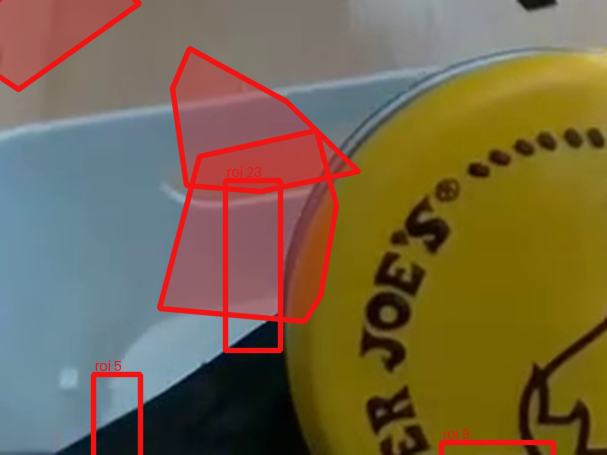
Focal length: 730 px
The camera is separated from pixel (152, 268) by 17.0 centimeters.
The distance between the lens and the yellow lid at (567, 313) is 6.2 centimeters.
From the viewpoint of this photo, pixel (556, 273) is 6.2 centimeters away.
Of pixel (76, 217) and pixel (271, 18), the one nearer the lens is pixel (76, 217).
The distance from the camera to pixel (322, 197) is 6.8 centimeters.
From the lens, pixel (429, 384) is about 6.4 centimeters away.
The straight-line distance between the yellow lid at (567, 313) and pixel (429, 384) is 1.4 centimeters.
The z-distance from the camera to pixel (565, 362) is 6.3 centimeters.
